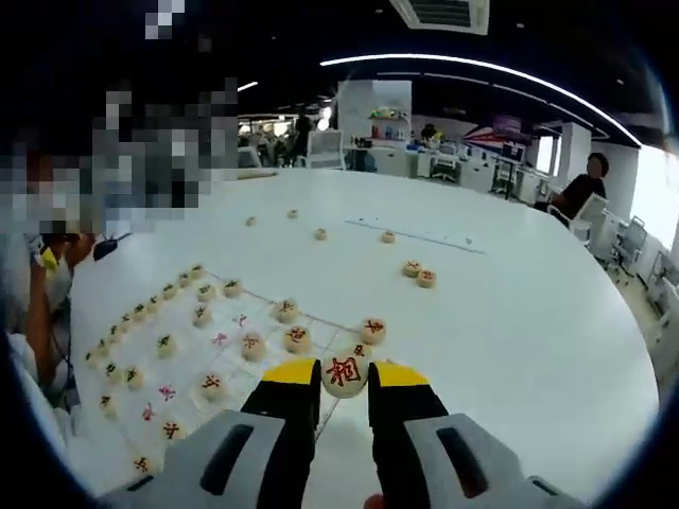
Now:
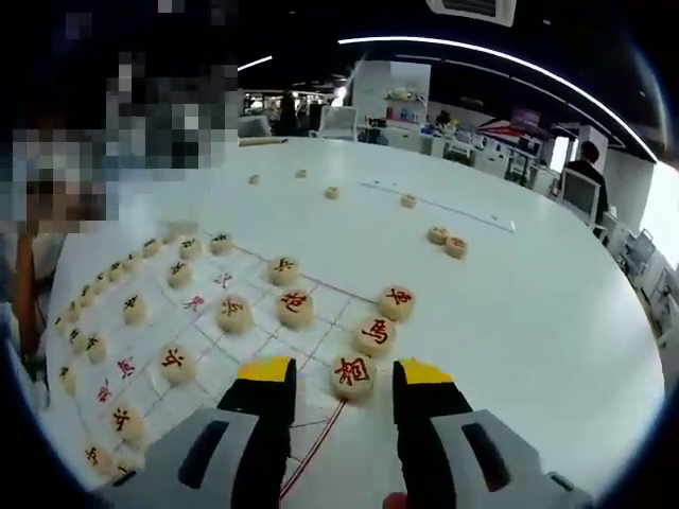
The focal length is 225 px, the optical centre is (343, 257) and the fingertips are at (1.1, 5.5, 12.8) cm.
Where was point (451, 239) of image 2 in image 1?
[422, 272]
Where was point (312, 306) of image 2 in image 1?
[310, 337]
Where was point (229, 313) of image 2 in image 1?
[250, 346]
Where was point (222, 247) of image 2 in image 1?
[233, 292]
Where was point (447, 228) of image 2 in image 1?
[420, 263]
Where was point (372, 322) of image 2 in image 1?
[354, 347]
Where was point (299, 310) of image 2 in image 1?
[301, 341]
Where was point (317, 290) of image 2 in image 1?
[313, 323]
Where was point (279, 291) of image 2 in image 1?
[285, 327]
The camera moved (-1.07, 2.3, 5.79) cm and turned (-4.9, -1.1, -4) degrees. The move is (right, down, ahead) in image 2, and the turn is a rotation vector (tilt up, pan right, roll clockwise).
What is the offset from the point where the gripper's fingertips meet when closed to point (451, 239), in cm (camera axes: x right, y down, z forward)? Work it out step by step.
Match in image 1: (422, 272)
Lens distortion: too large to triangulate
Estimated depth ~ 23.5 cm
Right of the camera ~ 12.4 cm
Down from the camera ~ -2.1 cm
Offset = (right, down, depth) - fingertips = (12.4, -2.1, 23.5) - (1.1, 5.5, 12.8) = (11.3, -7.6, 10.7) cm
Would closing now pinch that exact spot? no
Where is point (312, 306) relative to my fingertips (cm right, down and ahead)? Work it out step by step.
Match in image 1: (310, 337)
Lens distortion: small
With the camera's turn undone = (310, 337) rotated by (4.9, 1.1, 4) degrees = (311, 313)
Parallax in y = 313 - 306 = 7 px, too small to triangulate
Estimated depth ~ 15.4 cm
Right of the camera = (x - centre x) * depth / focal length = (312 - 343) * 15.4 / 225 = -2.1 cm
Down from the camera = (y - centre y) * depth / focal length = (306 - 257) * 15.4 / 225 = 3.4 cm
Offset = (right, down, depth) - fingertips = (-2.1, 3.4, 15.4) - (1.1, 5.5, 12.8) = (-3.2, -2.1, 2.6) cm
Would closing now pinch that exact spot? no
